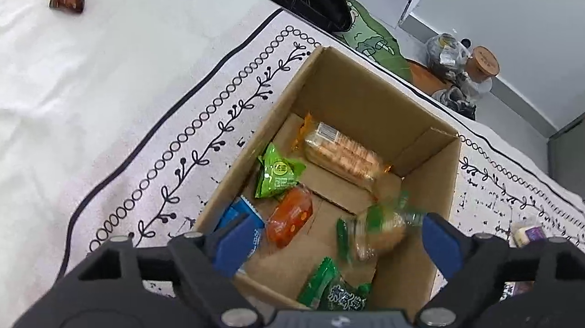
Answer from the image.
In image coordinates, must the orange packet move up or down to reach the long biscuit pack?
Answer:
up
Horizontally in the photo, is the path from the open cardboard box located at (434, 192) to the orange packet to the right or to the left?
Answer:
left
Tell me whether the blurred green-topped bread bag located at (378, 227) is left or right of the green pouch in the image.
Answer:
right
